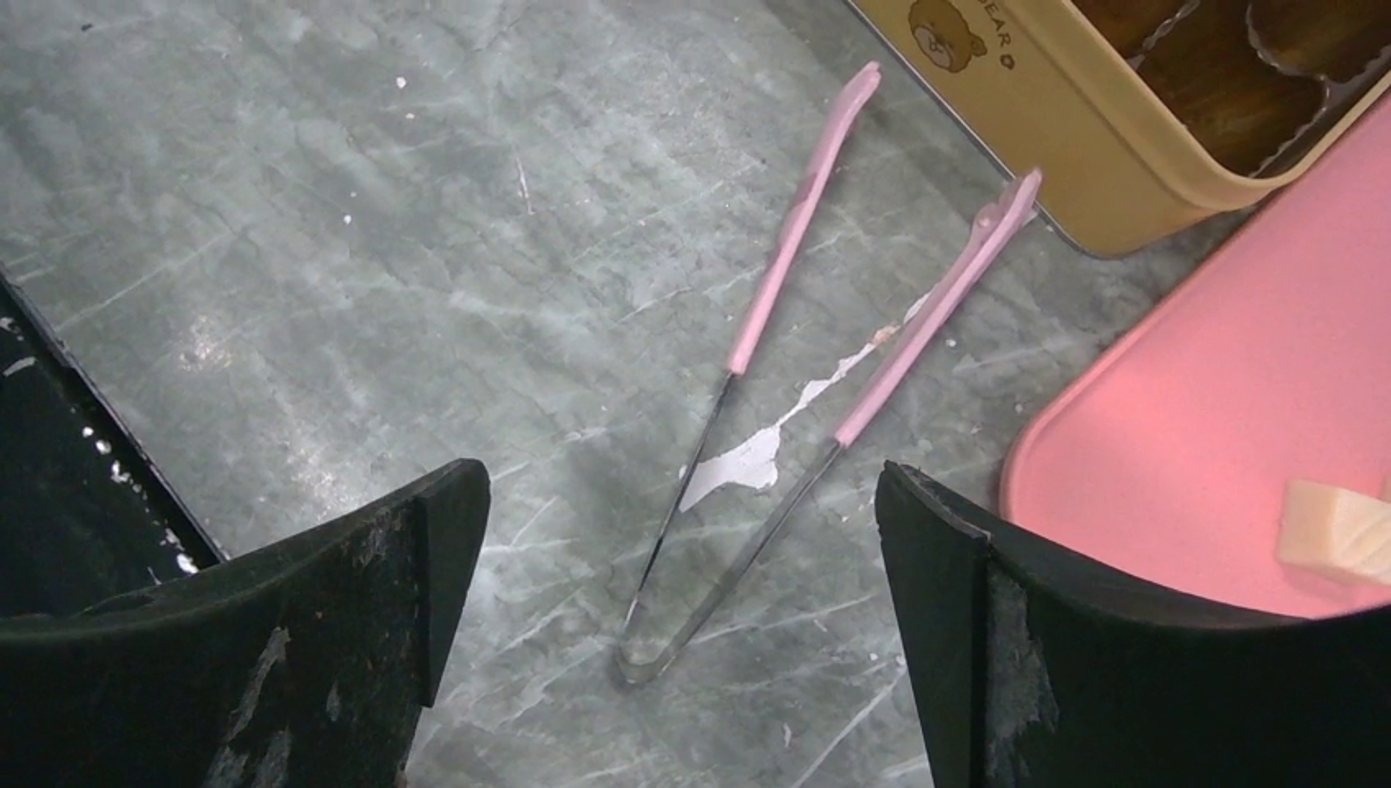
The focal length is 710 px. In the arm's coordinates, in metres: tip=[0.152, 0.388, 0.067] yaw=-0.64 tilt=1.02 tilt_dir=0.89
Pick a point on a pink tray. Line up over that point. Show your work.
Pink tray: at (1234, 401)
Where the gripper would land: (677, 484)
Gap right in the picture ≈ 0.175 m
Gap up in the picture ≈ 0.026 m
Picture right, in the arm's axes = (cos(yaw), sin(yaw)) = (cos(-0.64), sin(-0.64)) = (0.802, -0.597)
Picture up, in the arm's axes = (-sin(yaw), cos(yaw)) = (0.597, 0.802)
Move = gap right * picture right + gap up * picture up = 0.175 * (0.802, -0.597) + 0.026 * (0.597, 0.802) = (0.156, -0.084) m
New position = tip + move = (0.152, 0.388) + (0.156, -0.084) = (0.308, 0.304) m
Length of the move = sqrt(0.156^2 + (-0.084)^2) = 0.177 m
Lined up to begin with (within 0.02 m)? 0.177 >= 0.02, so no
